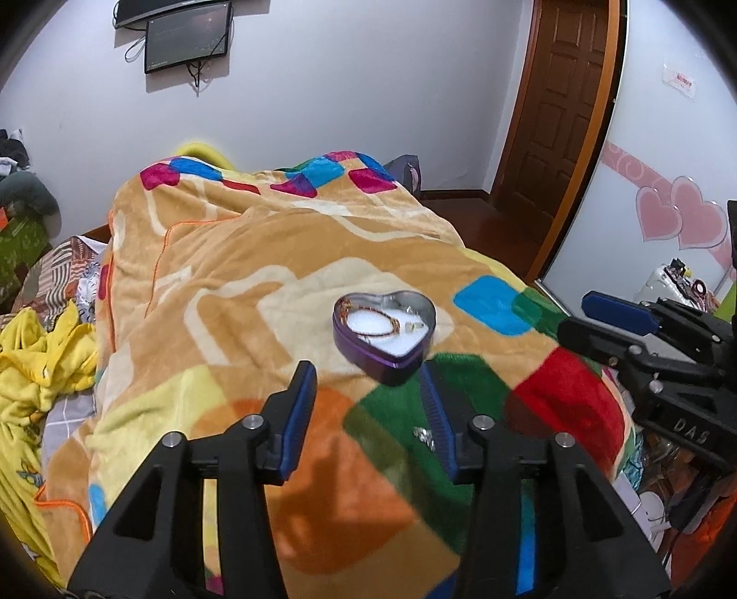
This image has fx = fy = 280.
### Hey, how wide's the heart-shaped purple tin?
9.0 centimetres

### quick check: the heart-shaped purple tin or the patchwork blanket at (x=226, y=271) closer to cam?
the heart-shaped purple tin

